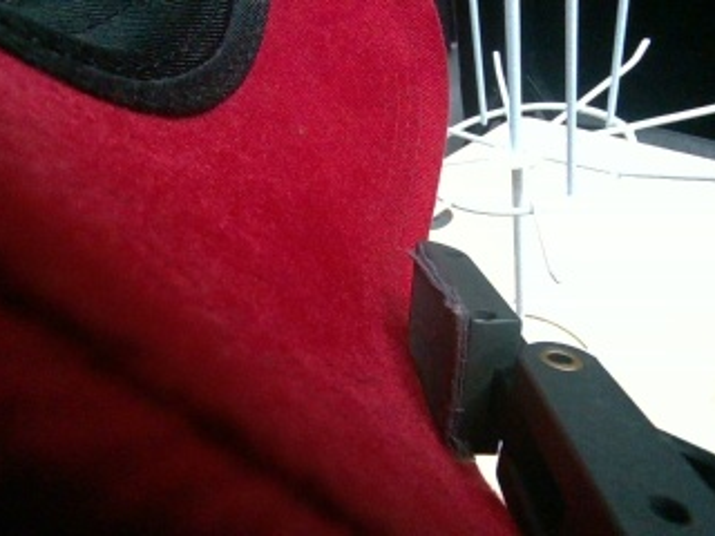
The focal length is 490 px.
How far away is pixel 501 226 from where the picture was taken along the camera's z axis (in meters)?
0.534

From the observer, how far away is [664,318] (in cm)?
40.8

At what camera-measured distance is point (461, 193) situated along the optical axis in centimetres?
59.6

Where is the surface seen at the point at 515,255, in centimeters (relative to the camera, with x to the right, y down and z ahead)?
(9.4, -0.7, 30.1)

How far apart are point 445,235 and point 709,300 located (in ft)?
0.773

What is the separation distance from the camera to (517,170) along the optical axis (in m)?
0.262

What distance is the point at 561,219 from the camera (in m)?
0.524

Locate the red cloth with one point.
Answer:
[179,280]

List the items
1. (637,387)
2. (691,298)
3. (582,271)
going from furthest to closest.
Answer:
1. (582,271)
2. (691,298)
3. (637,387)

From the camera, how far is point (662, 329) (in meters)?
0.400

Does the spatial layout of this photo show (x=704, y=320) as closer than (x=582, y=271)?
Yes

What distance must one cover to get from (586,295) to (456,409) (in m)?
0.404

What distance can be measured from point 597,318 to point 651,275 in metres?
0.070

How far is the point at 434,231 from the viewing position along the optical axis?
55.1 cm

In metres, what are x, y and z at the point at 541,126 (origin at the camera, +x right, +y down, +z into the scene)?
(0.249, -0.194, 0.682)

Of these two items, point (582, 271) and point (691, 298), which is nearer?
point (691, 298)

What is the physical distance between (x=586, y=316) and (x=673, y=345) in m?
0.063

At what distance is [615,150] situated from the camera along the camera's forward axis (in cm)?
60.0
